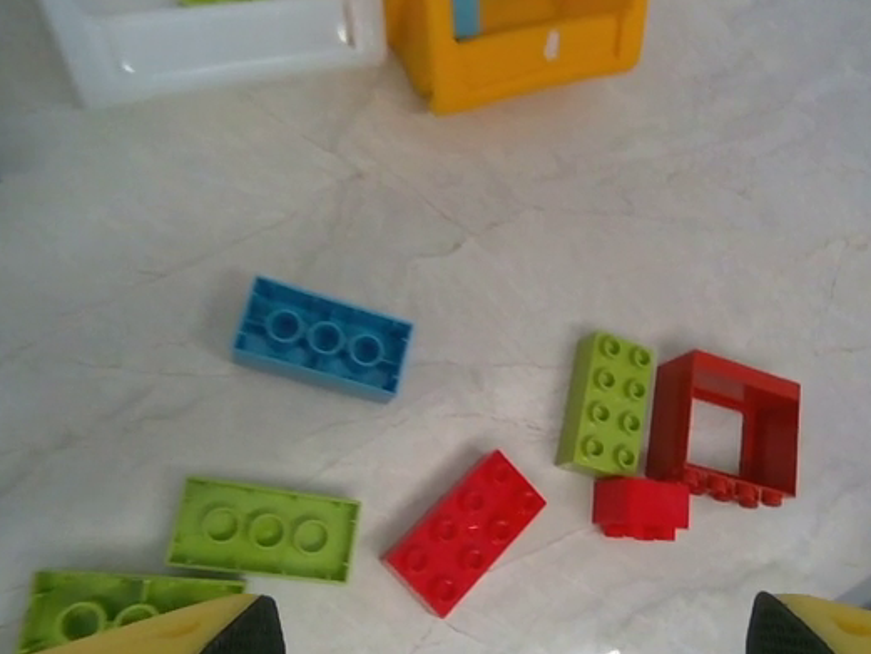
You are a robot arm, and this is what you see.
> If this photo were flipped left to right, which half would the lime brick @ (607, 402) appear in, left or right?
left
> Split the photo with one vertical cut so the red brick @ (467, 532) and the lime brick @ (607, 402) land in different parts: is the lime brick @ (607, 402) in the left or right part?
right
